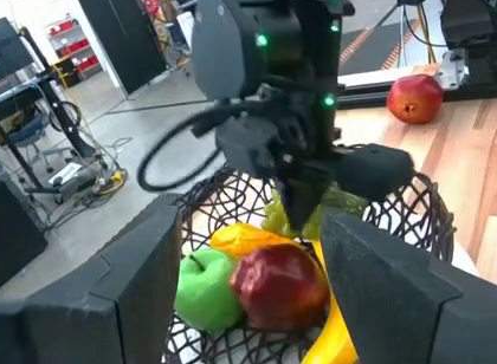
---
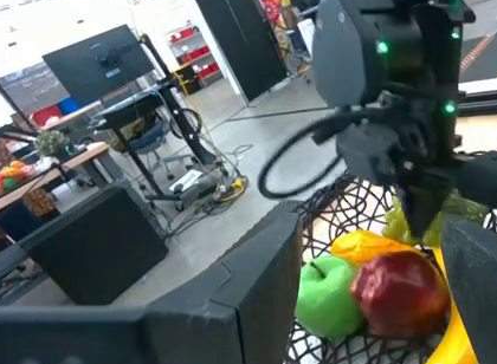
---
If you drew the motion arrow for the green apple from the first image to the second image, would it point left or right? right
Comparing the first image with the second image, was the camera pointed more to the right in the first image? yes
